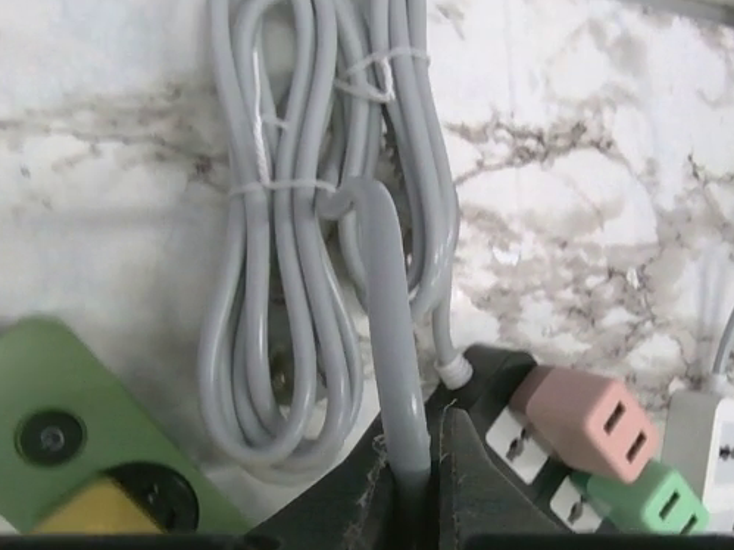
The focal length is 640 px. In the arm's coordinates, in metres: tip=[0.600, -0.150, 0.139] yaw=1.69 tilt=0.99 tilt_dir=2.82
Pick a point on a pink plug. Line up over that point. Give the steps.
Pink plug: at (581, 411)
Where the gripper would land: (307, 394)
Gap right in the picture ≈ 0.089 m
Gap up in the picture ≈ -0.008 m
Picture right, in the arm's axes = (cos(yaw), sin(yaw)) = (cos(1.69), sin(1.69)) = (-0.119, 0.993)
Picture up, in the arm's axes = (-sin(yaw), cos(yaw)) = (-0.993, -0.119)
Move = gap right × picture right + gap up × picture up = 0.089 × (-0.119, 0.993) + (-0.008) × (-0.993, -0.119) = (-0.003, 0.089) m
Target = tip + move = (0.600, -0.150) + (-0.003, 0.089) = (0.597, -0.061) m
Distance to move = √((-0.003)² + 0.089²) = 0.089 m
Lined up to begin with (within 0.02 m)? 0.089 ≥ 0.02, so no
